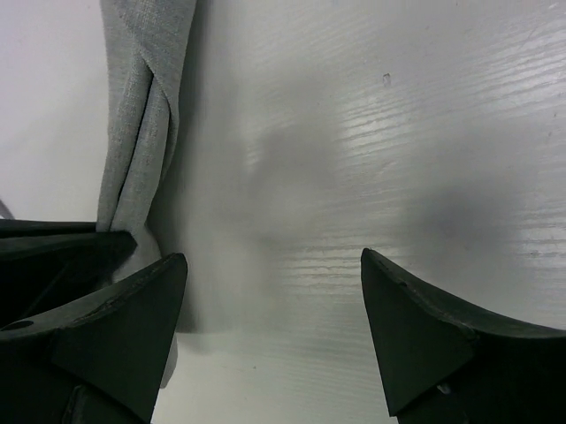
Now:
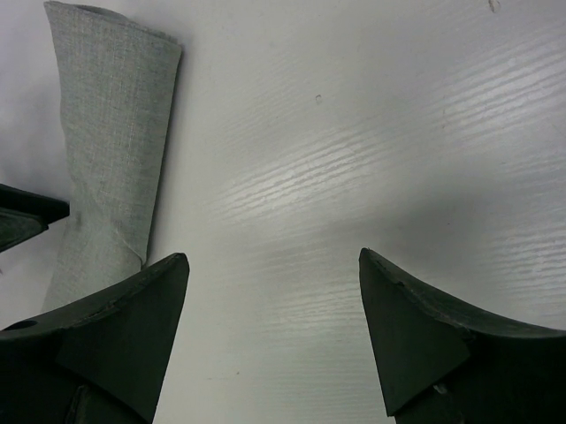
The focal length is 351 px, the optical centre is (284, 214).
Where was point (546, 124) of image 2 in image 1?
out of view
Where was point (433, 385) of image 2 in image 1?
on the gripper
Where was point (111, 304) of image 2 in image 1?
on the gripper
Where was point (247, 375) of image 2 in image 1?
[268, 367]
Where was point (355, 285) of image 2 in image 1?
hidden
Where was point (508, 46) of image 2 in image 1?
out of view
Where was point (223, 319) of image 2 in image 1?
[248, 306]
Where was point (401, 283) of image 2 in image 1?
on the gripper
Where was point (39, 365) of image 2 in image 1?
on the gripper
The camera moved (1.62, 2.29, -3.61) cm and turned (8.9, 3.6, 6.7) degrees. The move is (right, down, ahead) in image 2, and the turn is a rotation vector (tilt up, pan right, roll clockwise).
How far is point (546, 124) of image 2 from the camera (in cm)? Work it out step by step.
Match in image 1: out of view, so can't triangulate
Depth ≈ 15.6 cm
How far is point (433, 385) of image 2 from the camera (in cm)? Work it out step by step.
Match in image 1: it moves with the camera, so can't triangulate
Depth ≈ 7.6 cm
